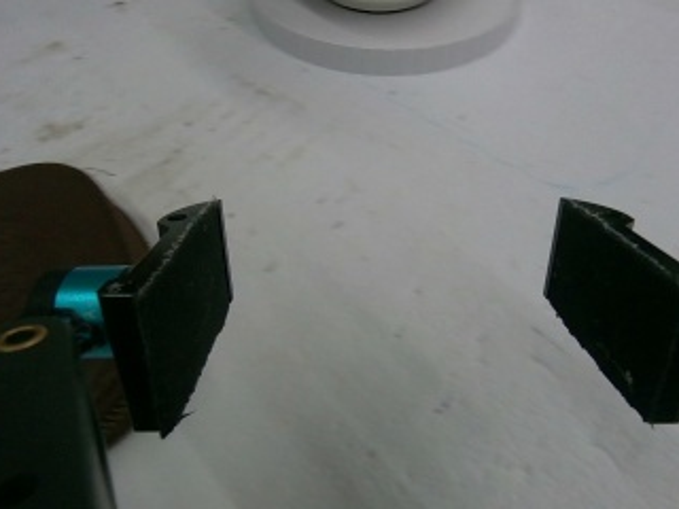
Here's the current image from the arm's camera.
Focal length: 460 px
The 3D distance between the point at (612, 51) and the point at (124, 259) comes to 265mm.
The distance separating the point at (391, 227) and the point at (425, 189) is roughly 25mm.
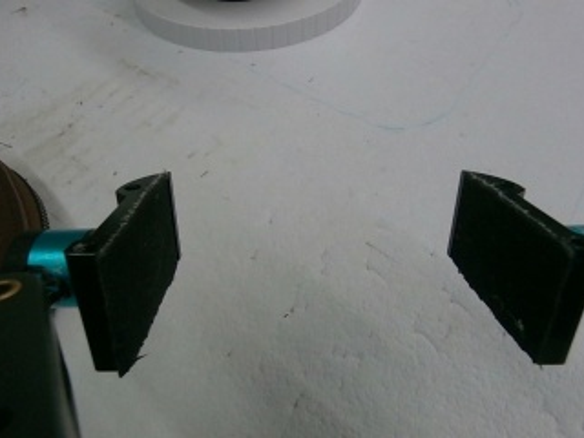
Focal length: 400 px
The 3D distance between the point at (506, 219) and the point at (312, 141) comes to 123mm.
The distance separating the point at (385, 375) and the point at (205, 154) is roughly 129mm.
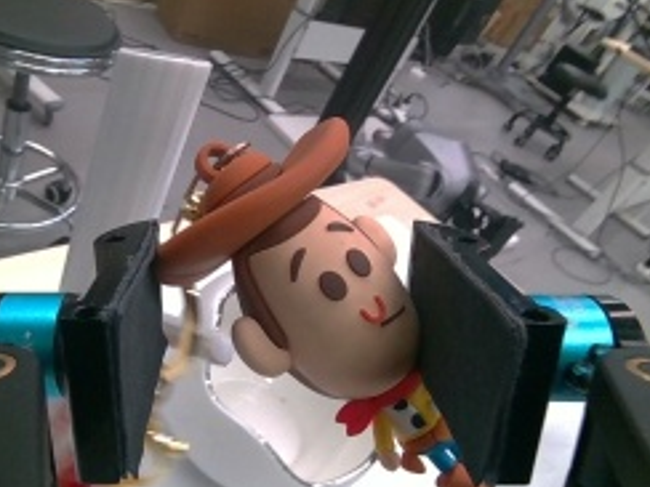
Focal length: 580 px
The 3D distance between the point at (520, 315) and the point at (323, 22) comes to 2267mm.
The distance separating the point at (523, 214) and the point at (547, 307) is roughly 2645mm.
